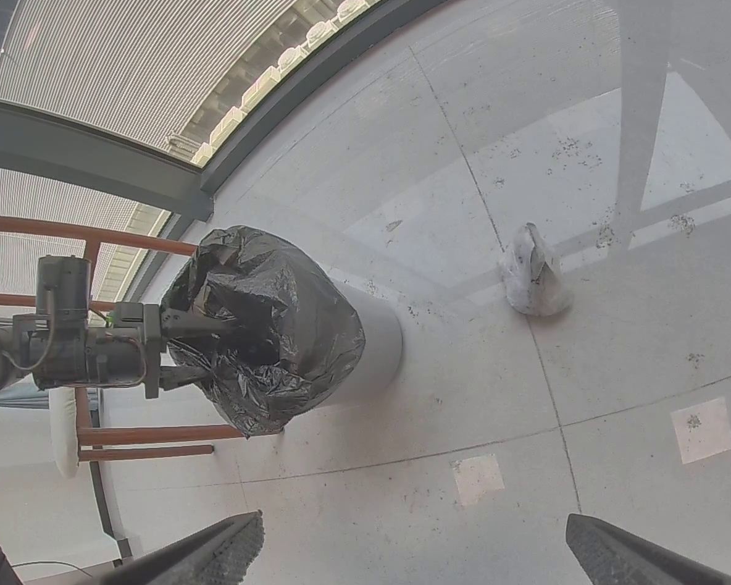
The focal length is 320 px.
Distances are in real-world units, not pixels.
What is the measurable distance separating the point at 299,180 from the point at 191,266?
0.46 meters

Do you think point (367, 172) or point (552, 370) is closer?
point (552, 370)

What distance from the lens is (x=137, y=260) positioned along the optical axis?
4.611 feet

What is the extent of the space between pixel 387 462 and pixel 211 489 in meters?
0.71

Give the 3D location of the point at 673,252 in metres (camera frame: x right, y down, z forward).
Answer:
(0.386, -0.075, 0.302)

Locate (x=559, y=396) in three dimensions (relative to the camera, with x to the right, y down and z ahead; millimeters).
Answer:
(253, 128, 353)

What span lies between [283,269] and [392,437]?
1.080 ft

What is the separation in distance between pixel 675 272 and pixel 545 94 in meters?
0.36

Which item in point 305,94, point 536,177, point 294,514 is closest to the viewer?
point 536,177

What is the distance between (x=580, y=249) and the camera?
383 mm

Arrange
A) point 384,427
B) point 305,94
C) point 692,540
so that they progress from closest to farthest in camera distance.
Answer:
point 692,540 < point 384,427 < point 305,94

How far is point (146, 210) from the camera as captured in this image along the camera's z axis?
3.874 feet

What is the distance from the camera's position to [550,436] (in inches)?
13.62

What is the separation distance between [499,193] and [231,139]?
2.951ft

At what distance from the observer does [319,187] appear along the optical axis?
2.445 feet

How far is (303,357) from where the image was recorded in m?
0.32

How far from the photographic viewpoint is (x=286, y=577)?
594 millimetres

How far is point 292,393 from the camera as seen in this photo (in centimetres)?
31.7

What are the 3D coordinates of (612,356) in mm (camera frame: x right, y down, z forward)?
(309, 68, 324)

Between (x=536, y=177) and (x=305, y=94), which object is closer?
(x=536, y=177)

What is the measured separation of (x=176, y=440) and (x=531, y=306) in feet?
2.03

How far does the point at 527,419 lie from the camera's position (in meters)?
0.37

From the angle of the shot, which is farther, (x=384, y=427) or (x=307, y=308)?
(x=384, y=427)
